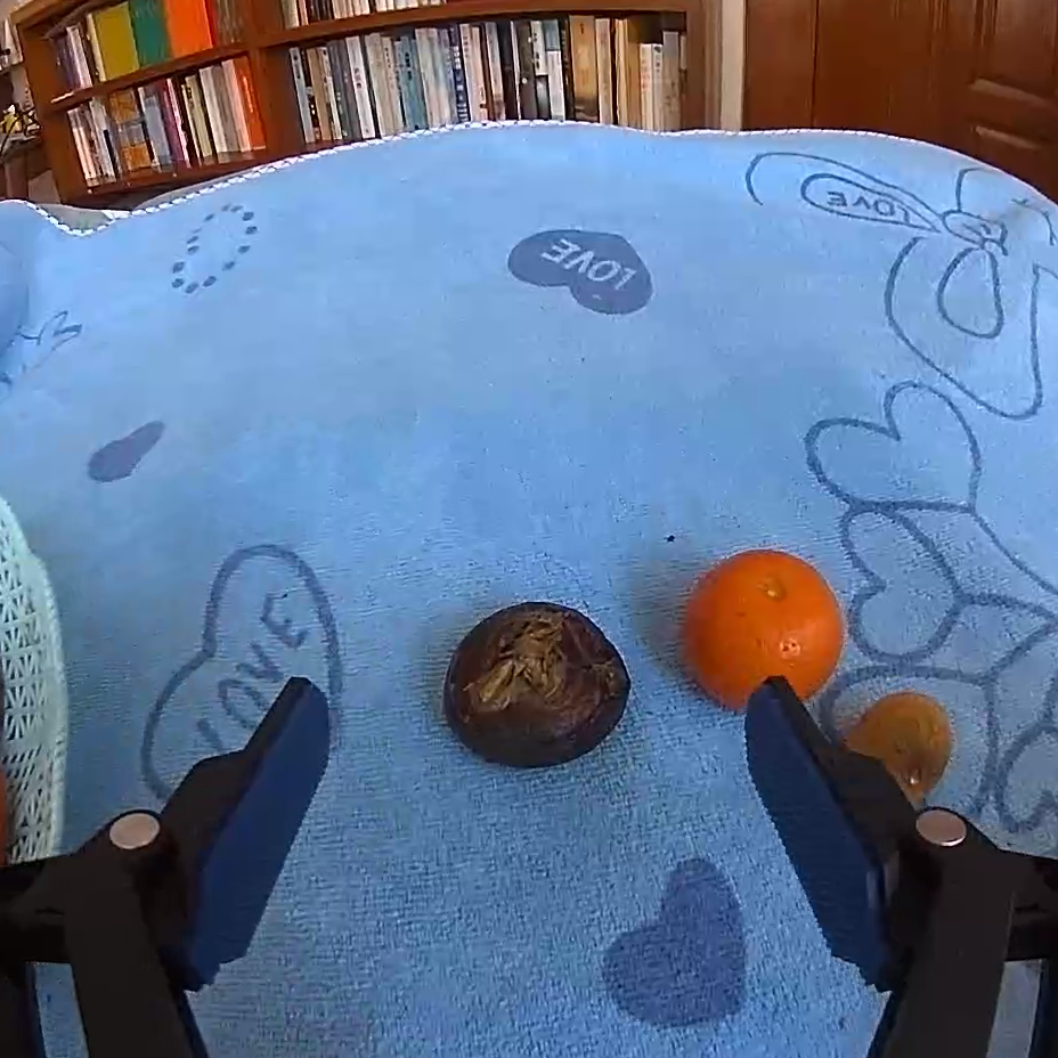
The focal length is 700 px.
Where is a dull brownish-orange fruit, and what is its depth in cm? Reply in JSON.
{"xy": [903, 731], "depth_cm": 13.4}
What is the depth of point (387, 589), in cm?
19.2
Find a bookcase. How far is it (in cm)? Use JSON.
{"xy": [263, 47], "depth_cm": 106.5}
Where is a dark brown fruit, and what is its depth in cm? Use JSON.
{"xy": [536, 685], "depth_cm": 14.9}
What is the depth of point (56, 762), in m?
0.109
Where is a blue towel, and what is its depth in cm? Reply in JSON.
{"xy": [314, 413], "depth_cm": 24.6}
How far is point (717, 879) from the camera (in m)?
0.134
